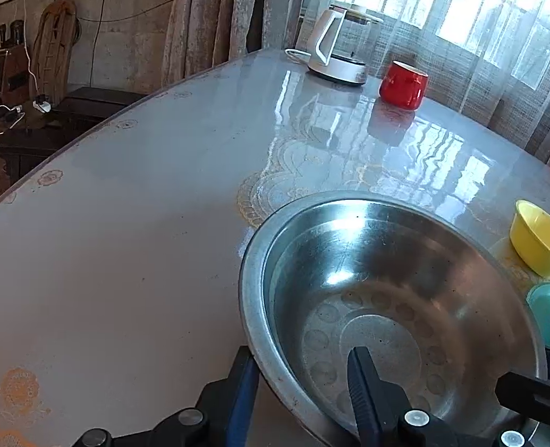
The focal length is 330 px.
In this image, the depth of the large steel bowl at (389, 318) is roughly 19.4cm.
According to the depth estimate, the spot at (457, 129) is 63.0cm from the camera.
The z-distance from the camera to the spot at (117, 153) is 29.3cm.
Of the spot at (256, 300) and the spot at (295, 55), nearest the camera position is the spot at (256, 300).
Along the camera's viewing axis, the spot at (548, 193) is 52.4cm out.
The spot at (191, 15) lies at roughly 101.9cm from the camera.
